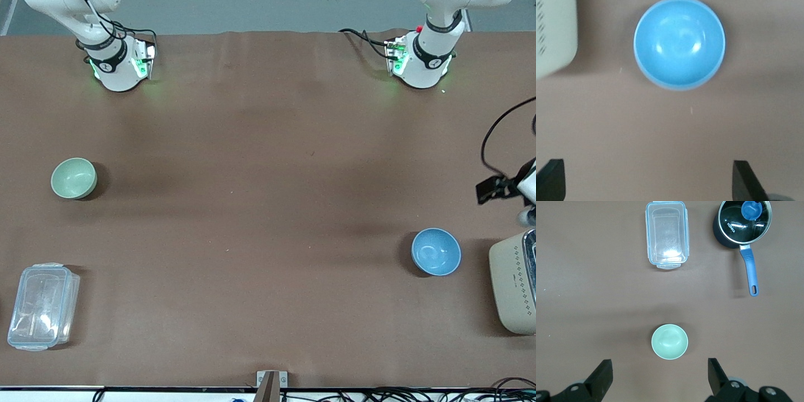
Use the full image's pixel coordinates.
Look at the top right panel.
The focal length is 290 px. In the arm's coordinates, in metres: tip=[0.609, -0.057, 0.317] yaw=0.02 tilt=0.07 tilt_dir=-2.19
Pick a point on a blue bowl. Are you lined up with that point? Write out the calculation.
Blue bowl: pixel (680, 43)
Where the gripper would land: (667, 84)
Offset right in the picture ≈ 0.020 m
Offset up in the picture ≈ 0.062 m
Picture right, in the arm's axes = (cos(yaw), sin(yaw)) = (cos(0.02), sin(0.02)) = (1.000, 0.020)
Picture up, in the arm's axes = (-sin(yaw), cos(yaw)) = (-0.020, 1.000)
Move = offset right × picture right + offset up × picture up = 0.020 × (1.000, 0.020) + 0.062 × (-0.020, 1.000) = (0.019, 0.062) m
New position = tip + move = (0.609, -0.057) + (0.019, 0.062) = (0.628, 0.005) m
Distance to move = √(0.019² + 0.062²) = 0.065 m
Lined up (within 0.02 m)? 0.065 ≥ 0.02, so no
